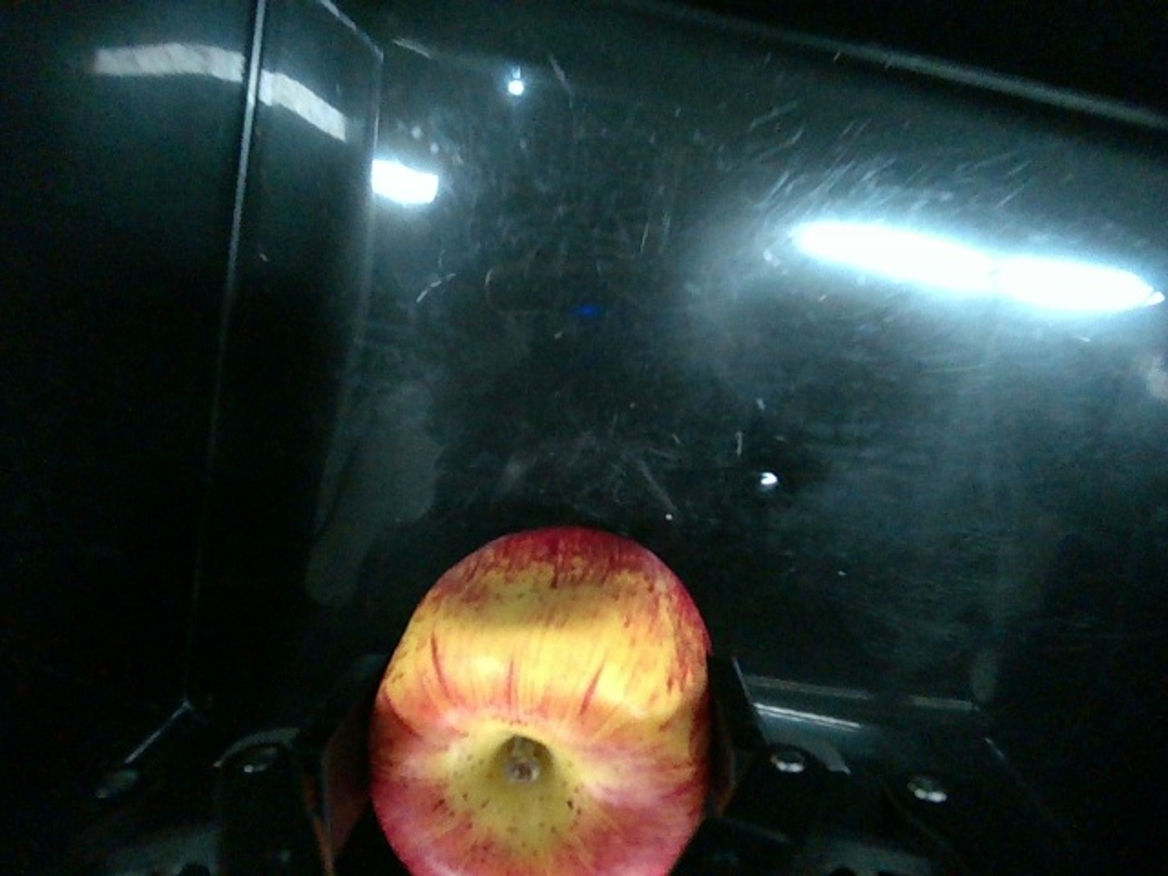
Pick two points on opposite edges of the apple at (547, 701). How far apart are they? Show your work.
Real size: about 6.1 cm
Edge pixels: (376, 701), (709, 701)
Apparent size = 709 - 376 = 333 px
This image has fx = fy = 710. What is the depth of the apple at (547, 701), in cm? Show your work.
Depth = focal length * real size / apparent size = 710 * 6.1 / 333 = 13.0 cm
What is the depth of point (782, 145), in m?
0.170
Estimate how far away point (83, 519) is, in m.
0.153
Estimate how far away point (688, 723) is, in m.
0.123
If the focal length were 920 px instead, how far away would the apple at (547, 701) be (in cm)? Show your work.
Depth = focal length * real size / apparent size = 920 * 6.1 / 333 = 16.9 cm
